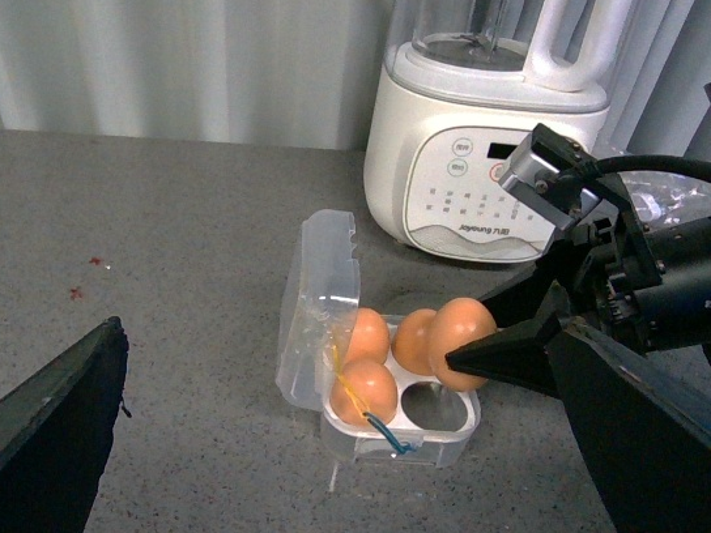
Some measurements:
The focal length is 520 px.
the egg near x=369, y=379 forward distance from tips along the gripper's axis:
5.8 in
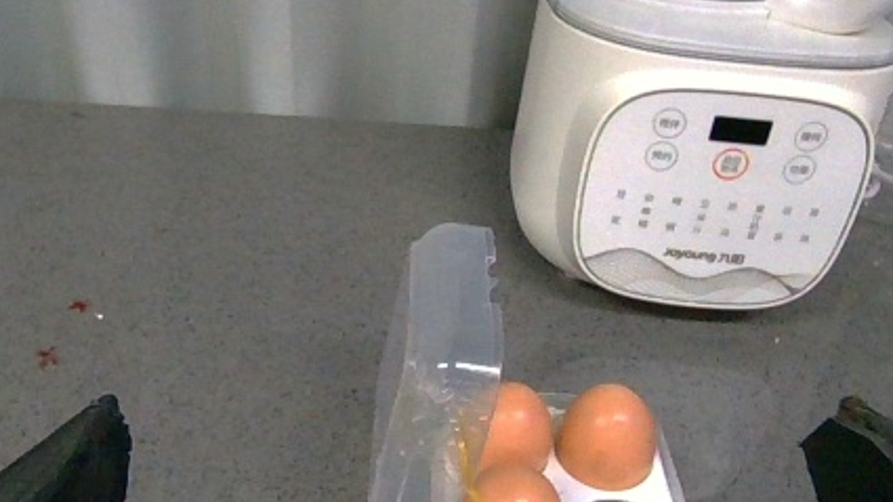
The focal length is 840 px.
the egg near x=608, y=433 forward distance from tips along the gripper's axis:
7.5 in
